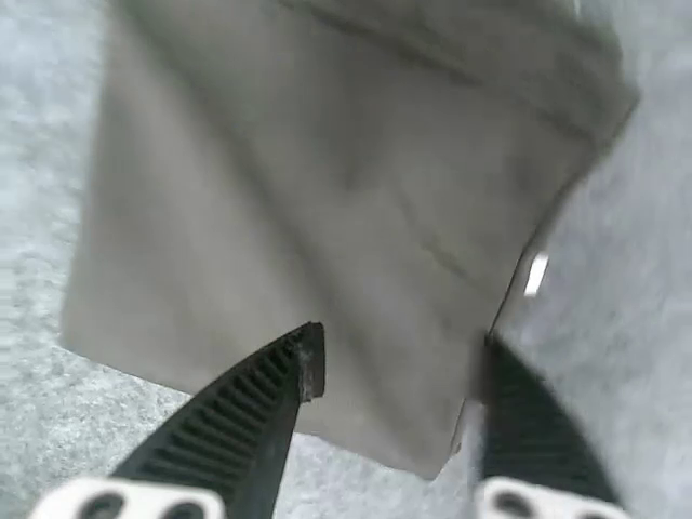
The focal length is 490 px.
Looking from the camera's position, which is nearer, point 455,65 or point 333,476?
point 455,65

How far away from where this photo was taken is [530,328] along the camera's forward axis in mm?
190

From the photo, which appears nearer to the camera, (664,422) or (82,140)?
(82,140)

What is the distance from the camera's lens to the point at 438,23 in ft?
0.494

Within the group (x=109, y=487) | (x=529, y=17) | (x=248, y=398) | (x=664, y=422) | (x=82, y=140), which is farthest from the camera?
(x=664, y=422)

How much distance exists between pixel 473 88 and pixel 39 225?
0.539 ft

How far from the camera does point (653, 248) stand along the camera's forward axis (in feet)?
0.572

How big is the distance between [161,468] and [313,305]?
110 millimetres

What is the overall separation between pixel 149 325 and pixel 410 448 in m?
0.123

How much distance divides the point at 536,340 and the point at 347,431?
0.292 feet

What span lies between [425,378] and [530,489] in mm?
127

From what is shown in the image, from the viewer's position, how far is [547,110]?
0.158m

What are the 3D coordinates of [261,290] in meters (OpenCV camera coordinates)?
(-0.037, 0.012, 0.188)

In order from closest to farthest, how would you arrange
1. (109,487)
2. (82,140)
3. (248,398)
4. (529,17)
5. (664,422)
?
(109,487) < (248,398) < (529,17) < (82,140) < (664,422)

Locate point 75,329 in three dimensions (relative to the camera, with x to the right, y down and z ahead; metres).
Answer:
(-0.115, 0.028, 0.200)

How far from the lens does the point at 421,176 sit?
0.169 m

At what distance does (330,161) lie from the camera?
16.8cm

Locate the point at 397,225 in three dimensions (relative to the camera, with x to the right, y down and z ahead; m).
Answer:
(0.015, -0.012, 0.176)

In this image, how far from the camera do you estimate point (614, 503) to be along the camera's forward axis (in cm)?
7.3

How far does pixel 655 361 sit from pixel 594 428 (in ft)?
0.126

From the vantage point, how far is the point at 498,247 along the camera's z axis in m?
0.177

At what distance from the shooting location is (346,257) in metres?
0.182

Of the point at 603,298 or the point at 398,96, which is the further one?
the point at 603,298
